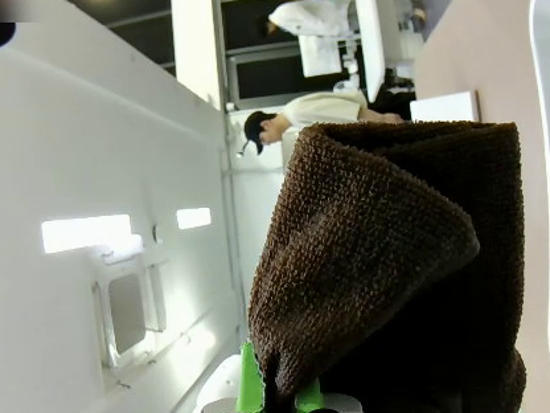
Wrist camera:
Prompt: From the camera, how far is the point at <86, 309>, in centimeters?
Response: Approximately 276.8 cm.

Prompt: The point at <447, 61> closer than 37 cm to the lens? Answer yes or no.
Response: No.

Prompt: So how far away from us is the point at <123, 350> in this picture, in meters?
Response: Close to 3.075 m.

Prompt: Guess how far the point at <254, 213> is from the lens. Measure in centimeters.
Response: 599.4 cm or so.

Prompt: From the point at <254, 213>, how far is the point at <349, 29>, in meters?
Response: roughly 2.495 m

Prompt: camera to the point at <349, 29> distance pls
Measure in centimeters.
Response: Depth: 492.2 cm.

